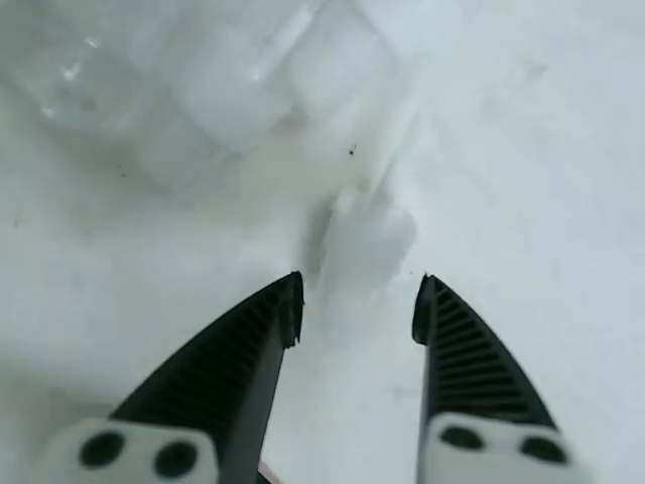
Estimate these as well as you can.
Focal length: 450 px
<question>Depth estimate for the surface at [187, 452], please. Give it in inches. Round it.</question>
<answer>about 3in</answer>
<question>In this image, which is closer: the surface at [559, 351] or the surface at [378, 443]?</question>
<answer>the surface at [559, 351]</answer>
<question>Tell me how far into the scene the surface at [1, 231] sits, measured from the camera. Give it in inches. Round it.</question>
<answer>about 6in</answer>
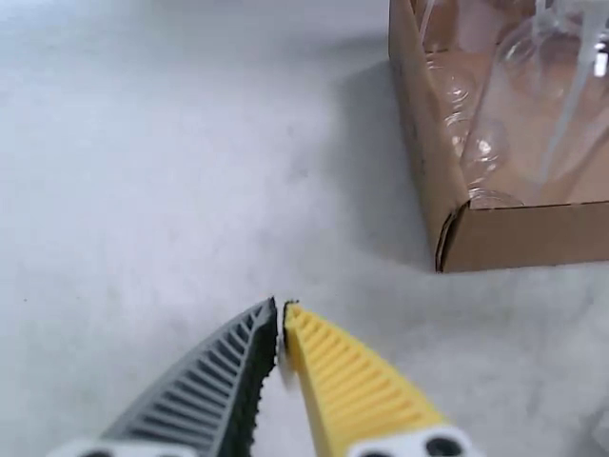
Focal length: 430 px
<question>Depth estimate for the surface at [27, 91], please. Give it in inches. Round it.</question>
<answer>about 12in</answer>
<question>In this image, which is closer: the surface at [321, 407] or the surface at [257, 343]?</question>
<answer>the surface at [321, 407]</answer>
<question>Tell me how far into the scene the surface at [383, 113] sits, measured from the camera. Give it in inches. Round it.</question>
<answer>about 10in</answer>
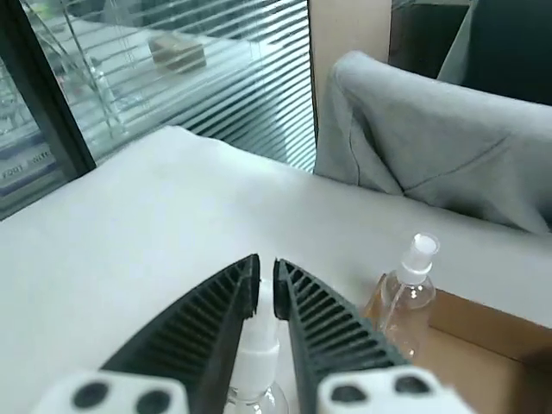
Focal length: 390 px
<question>Depth estimate for the surface at [239, 313], please. Give it in inches. Round it.</question>
<answer>about 5in</answer>
<question>In this image, which is closer: the surface at [393, 172] or the surface at [474, 172]?</question>
<answer>the surface at [474, 172]</answer>
<question>Tell me how far into the scene the surface at [423, 207] sits, measured from the camera. Give it in inches. Round it.</question>
<answer>about 20in</answer>
